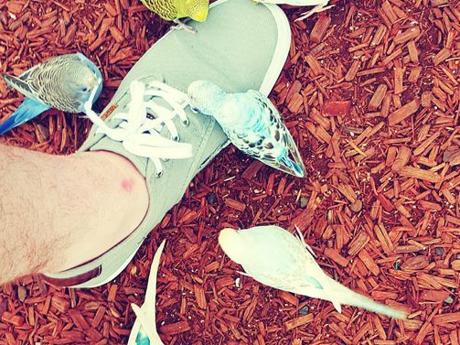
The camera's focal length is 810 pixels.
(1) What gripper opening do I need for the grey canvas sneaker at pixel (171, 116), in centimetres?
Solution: 10.2 centimetres
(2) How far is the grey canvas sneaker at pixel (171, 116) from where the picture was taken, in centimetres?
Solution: 67.8 centimetres
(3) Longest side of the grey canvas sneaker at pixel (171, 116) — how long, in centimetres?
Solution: 29.0 centimetres
